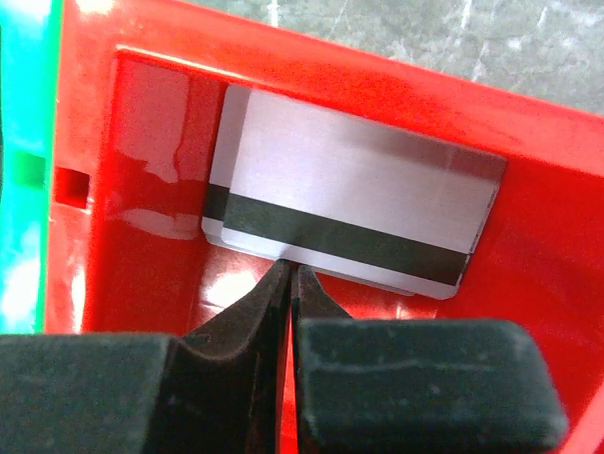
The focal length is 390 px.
Input: Tell me if the silver card at <358, 198> is farther away than the red bin at <379, 79>. Answer yes or no.
Output: yes
Input: Depth of the spot at pixel <195, 20> from the viewer?
Output: Its depth is about 6.2 centimeters.
Input: How far from the camera would you say the spot at pixel <319, 71> is?
Output: Depth: 6.3 centimeters.
Input: Estimate how far the silver card at <358, 198> lies from the red bin at <379, 79> in the physical scene.
Output: It's about 7.3 centimeters.
Input: The spot at pixel <398, 239> further away than the spot at pixel <553, 166>? Answer yes or no.
Output: yes
